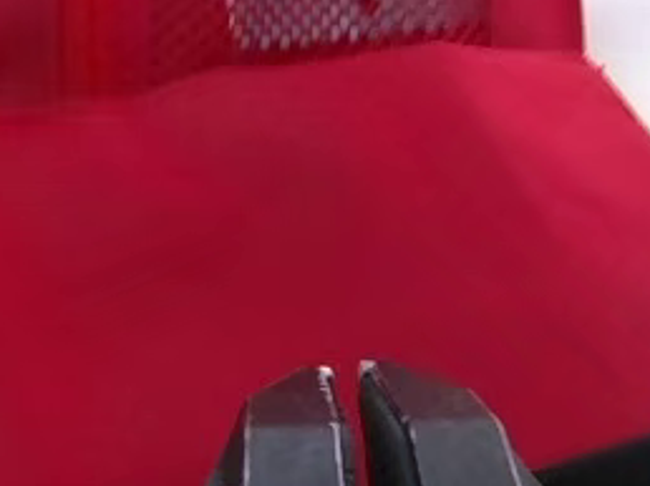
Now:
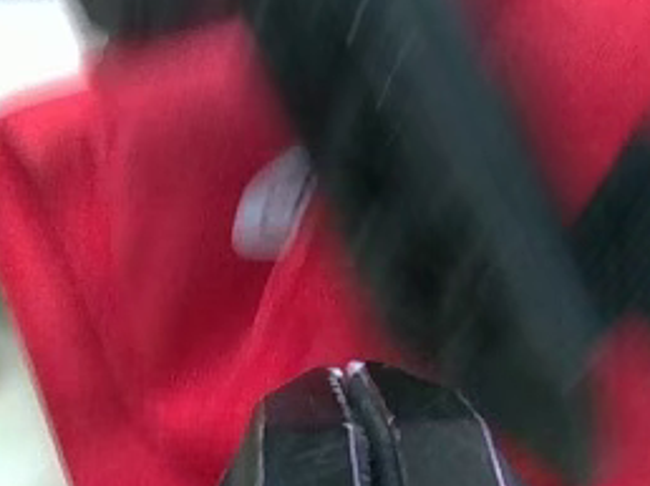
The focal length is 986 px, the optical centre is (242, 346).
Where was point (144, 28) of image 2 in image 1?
moved
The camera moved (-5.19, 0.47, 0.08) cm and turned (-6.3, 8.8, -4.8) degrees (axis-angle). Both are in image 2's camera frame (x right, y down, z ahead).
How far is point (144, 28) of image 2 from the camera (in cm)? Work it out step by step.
Match in image 1: it moved, so can't triangulate
Depth by eye ≈ 11.8 cm
